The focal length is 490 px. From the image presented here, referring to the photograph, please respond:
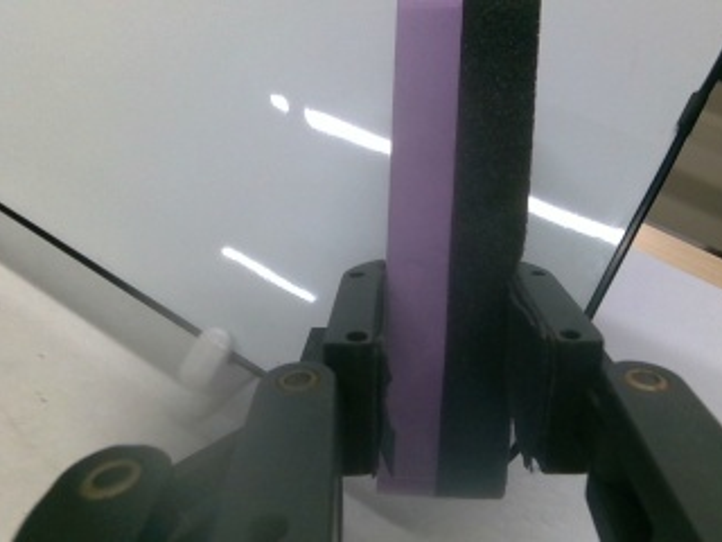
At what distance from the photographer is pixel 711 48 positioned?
148 mm

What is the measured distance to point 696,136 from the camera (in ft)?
3.835

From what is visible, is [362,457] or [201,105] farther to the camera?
[201,105]

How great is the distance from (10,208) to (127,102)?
6.6 cm

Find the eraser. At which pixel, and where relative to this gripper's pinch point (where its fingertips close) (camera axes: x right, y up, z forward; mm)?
(463, 226), offset (7, 17, 7)

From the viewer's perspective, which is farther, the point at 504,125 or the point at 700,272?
the point at 700,272

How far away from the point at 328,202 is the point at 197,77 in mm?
74

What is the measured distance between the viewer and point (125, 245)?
0.630 feet

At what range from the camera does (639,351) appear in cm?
26.0

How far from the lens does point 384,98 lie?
17.2 centimetres

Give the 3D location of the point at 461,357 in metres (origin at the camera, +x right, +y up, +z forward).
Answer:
(0.026, -0.022, 0.125)

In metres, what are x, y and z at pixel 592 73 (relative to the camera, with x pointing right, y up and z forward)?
(0.077, 0.066, 0.157)

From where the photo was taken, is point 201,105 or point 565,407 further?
point 201,105

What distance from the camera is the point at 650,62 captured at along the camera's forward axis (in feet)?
0.500

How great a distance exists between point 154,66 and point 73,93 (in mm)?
37

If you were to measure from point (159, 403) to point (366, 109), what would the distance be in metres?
0.131

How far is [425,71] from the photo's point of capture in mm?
107

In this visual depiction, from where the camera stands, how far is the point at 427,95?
11.0cm
